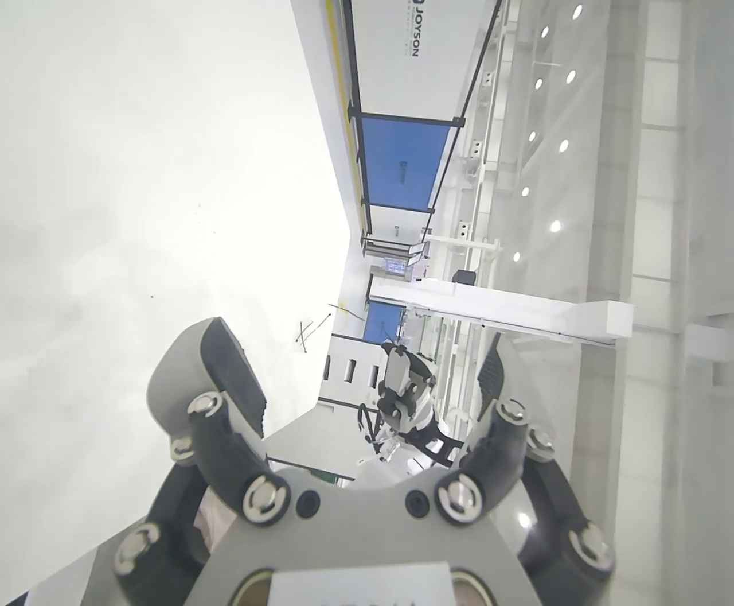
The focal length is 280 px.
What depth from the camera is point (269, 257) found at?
37.6cm

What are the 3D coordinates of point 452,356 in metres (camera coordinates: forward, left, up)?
(5.219, -1.801, -0.737)

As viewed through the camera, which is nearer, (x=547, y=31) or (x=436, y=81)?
(x=436, y=81)

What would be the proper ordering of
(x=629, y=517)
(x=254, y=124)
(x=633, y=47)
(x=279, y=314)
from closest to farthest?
(x=254, y=124) → (x=279, y=314) → (x=629, y=517) → (x=633, y=47)

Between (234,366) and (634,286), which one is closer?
(234,366)

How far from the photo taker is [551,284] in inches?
151.66

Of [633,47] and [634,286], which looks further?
[633,47]

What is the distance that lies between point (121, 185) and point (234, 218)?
12.3 centimetres

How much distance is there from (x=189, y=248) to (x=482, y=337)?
543.9 centimetres

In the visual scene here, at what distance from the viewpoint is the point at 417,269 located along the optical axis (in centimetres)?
366.2

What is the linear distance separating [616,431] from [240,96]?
12.509ft

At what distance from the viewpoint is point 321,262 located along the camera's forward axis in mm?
626

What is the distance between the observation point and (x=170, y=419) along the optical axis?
7.3cm

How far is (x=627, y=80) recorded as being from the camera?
10.108ft

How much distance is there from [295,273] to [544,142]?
5.85 metres

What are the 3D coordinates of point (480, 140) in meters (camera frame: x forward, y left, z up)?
(5.022, -2.294, 3.503)

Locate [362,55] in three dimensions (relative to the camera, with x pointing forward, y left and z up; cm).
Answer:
(176.0, 0.2, 182.8)

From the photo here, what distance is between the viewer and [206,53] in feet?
0.67

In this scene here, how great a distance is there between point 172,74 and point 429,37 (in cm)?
215.2

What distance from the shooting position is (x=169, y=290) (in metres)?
0.22

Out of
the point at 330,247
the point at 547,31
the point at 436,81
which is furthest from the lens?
the point at 547,31

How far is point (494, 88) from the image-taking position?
472.6 cm

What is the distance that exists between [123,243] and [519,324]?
3710 mm
